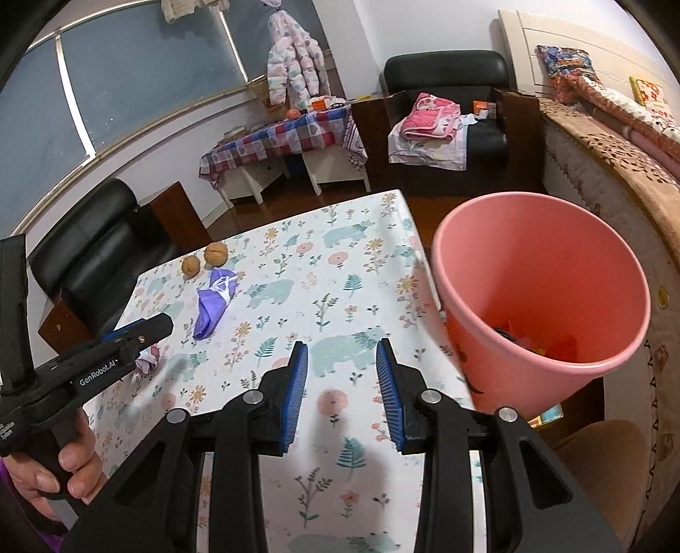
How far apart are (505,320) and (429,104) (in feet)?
4.18

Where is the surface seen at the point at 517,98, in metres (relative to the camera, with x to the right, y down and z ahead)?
(0.742, -0.765, 0.709)

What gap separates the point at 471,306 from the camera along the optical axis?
320 millimetres

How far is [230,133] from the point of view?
1761mm

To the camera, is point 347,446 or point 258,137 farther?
point 258,137

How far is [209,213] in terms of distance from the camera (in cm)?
191.1

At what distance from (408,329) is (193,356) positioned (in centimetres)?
23.0

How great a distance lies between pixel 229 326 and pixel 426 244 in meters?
0.93

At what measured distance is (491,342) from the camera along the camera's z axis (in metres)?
0.14

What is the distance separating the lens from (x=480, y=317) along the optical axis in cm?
34.5

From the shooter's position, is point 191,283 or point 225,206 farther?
point 225,206

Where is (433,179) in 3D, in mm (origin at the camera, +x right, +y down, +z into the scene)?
(461, -503, 1181)

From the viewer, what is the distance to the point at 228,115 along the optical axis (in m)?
1.81

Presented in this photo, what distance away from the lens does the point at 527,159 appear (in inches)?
34.42

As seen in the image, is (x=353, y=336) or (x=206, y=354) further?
(x=206, y=354)

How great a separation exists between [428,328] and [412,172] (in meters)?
1.21

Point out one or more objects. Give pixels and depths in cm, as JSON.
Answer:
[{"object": "pink bin", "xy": [540, 293], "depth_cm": 28.2}, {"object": "wrapper", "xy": [149, 360], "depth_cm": 23.5}]

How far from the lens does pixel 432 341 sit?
185 millimetres
